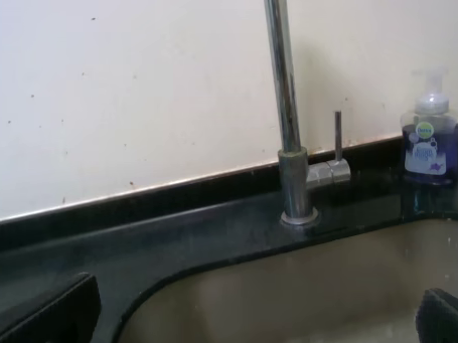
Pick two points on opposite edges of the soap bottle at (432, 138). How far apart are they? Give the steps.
Actual size ≈ 16.9 cm
Opposite edges: (432, 69), (432, 183)
Size in the image = 183 - 69 = 114 px
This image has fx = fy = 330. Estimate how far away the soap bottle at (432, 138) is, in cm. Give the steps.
Distance = focal length × actual size / size in the image = 330 × 16.9 / 114 = 48.9 cm
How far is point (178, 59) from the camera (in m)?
0.45
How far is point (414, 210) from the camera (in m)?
0.44
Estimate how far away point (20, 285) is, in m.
0.41
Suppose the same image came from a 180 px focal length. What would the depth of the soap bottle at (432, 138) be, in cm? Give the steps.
Distance = focal length × actual size / size in the image = 180 × 16.9 / 114 = 26.7 cm
